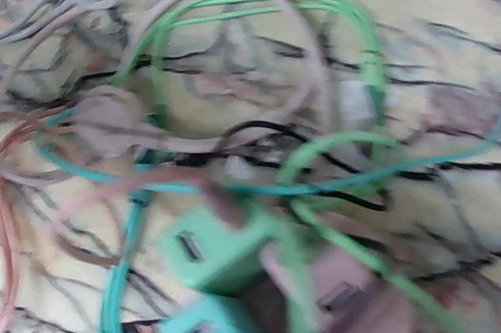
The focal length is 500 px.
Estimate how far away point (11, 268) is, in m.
0.243
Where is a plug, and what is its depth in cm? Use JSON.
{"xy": [209, 247], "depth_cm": 16.7}
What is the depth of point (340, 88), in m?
0.267
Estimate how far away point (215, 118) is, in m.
0.272
